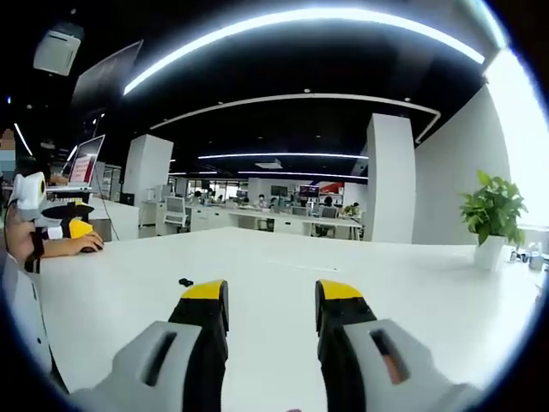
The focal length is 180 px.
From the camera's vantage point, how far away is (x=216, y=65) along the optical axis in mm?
1996

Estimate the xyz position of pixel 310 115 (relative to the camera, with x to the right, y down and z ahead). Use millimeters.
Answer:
(697, -1723, 3143)

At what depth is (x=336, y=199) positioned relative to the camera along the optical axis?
4692 mm

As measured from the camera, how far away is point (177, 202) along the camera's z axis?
3.133 meters

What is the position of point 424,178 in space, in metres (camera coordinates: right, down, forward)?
(2.875, -0.496, 2.556)

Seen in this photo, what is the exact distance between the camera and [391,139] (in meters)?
2.518

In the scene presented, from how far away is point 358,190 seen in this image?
4.538 meters

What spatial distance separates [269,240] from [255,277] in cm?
46.9

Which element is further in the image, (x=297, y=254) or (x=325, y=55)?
(x=325, y=55)

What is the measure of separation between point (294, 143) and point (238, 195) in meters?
1.978

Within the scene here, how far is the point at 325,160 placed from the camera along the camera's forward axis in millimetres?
4682

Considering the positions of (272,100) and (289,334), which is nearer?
(289,334)

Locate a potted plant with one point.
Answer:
(491, 218)

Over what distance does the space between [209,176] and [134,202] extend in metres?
2.314

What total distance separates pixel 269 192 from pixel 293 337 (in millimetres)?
4883

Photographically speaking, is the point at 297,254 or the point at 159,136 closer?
the point at 297,254

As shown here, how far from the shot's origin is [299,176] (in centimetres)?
491.2

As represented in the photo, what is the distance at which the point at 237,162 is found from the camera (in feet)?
15.754

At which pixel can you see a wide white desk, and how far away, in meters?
(282, 275), 0.445 meters
